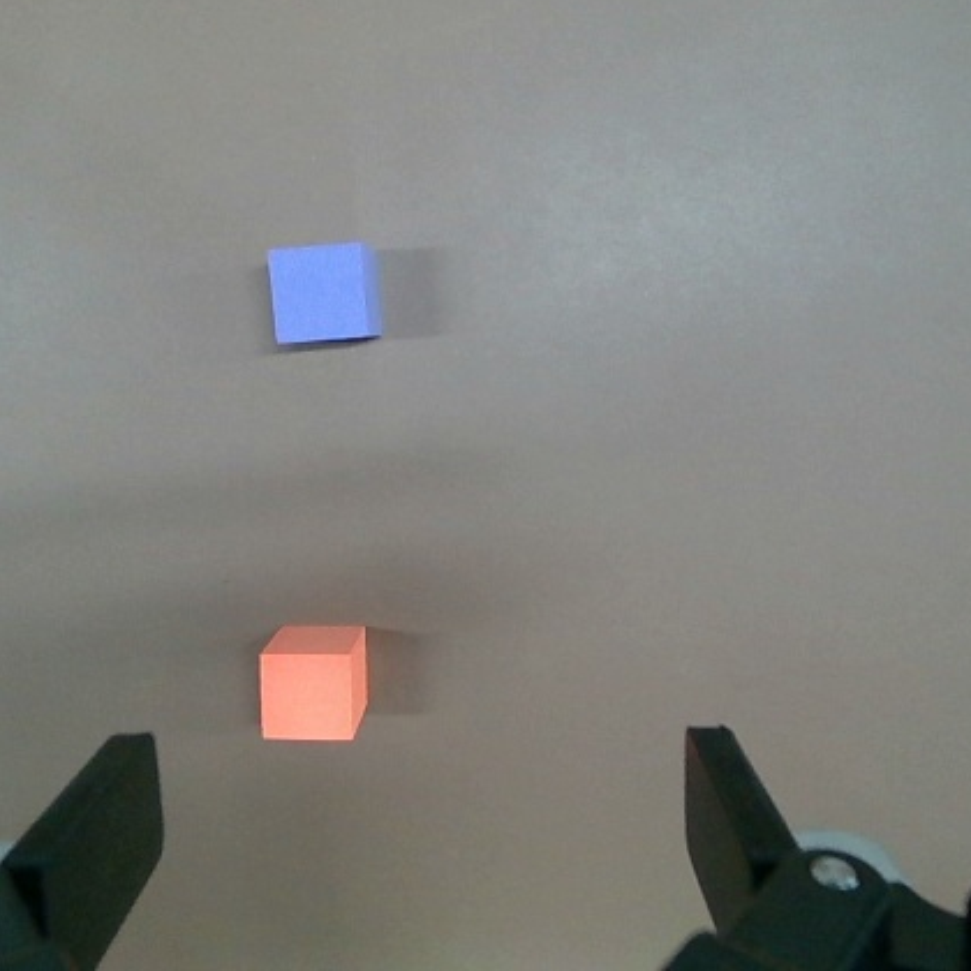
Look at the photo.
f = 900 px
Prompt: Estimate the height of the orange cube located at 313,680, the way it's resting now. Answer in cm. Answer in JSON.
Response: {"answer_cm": 6}

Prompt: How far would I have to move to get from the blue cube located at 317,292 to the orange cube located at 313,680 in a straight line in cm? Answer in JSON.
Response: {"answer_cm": 26}

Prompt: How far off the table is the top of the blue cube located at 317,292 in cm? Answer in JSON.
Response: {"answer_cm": 6}

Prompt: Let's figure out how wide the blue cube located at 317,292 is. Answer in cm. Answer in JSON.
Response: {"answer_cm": 7}

